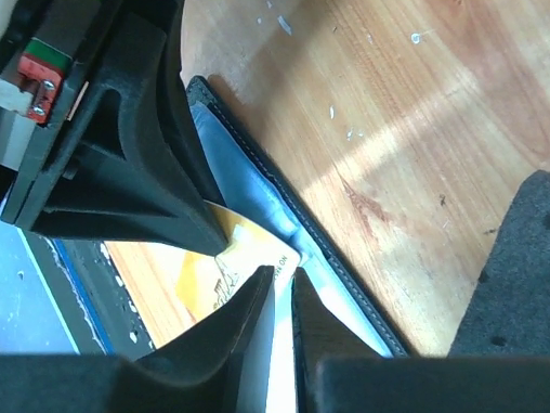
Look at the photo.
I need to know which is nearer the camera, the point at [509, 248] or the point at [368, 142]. the point at [509, 248]
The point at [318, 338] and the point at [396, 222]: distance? ~8.8 cm
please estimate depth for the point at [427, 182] ~15.3 cm
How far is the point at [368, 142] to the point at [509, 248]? ~6.5 cm
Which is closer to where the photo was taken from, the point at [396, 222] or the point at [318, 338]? the point at [318, 338]
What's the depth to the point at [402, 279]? ~16.9 cm
